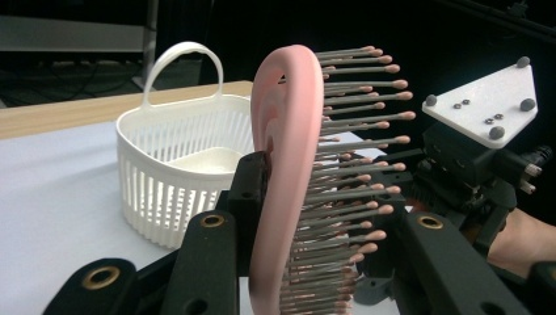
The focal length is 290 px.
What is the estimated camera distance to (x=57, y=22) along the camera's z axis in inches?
51.72

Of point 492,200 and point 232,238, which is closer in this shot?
point 232,238

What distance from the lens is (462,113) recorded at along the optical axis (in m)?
0.181

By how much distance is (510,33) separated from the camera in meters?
0.992

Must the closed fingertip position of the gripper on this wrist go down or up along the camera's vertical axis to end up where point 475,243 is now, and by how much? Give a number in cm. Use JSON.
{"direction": "down", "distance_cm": 4.6}

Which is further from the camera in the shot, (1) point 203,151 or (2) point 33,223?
(1) point 203,151

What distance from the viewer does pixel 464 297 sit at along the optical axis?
0.161ft

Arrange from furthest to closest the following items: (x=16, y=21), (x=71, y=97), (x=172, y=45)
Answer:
1. (x=172, y=45)
2. (x=71, y=97)
3. (x=16, y=21)

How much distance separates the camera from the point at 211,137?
34.0 centimetres

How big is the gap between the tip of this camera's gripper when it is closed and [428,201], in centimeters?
14.1

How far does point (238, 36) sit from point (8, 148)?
1414mm

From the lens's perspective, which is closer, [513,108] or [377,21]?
[513,108]

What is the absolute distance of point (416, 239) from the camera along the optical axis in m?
0.065

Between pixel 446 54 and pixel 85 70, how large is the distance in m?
1.970

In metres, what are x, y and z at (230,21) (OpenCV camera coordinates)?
(-0.258, -0.731, 1.524)

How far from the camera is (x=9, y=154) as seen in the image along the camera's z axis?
29.0 cm

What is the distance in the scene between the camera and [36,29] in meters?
1.271

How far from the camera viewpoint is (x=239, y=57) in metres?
1.598

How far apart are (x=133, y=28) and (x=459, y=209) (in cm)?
184.6

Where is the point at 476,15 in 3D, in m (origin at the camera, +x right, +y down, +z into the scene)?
(0.717, -0.515, 1.020)

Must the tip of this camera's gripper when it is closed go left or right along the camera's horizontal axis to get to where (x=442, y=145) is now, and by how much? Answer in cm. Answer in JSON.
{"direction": "right", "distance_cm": 10.5}

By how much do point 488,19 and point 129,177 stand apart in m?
1.268

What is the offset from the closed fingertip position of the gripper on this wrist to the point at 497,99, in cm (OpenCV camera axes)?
(13.2, -4.5, 6.8)

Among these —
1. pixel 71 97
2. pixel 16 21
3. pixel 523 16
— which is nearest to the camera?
pixel 523 16

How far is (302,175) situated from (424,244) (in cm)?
3.1

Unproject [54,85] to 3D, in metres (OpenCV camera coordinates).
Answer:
(-1.208, -0.388, 1.524)

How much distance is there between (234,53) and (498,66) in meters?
1.226
